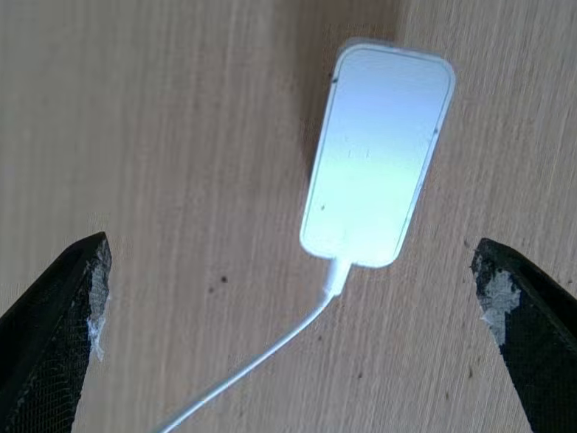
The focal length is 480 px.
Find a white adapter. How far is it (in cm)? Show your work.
Pixel: (394, 82)
Endpoints: (350, 262), (400, 49)
Size in pixels = √((400 − 350)² + (262 − 49)²) = 219 px
Actual size ≈ 5.5 cm
Depth = focal length × actual size / size in pixels = 480 × 5.5 / 219 = 12.1 cm
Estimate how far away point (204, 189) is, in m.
0.177
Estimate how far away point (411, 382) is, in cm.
18.2
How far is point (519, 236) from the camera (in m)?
0.168
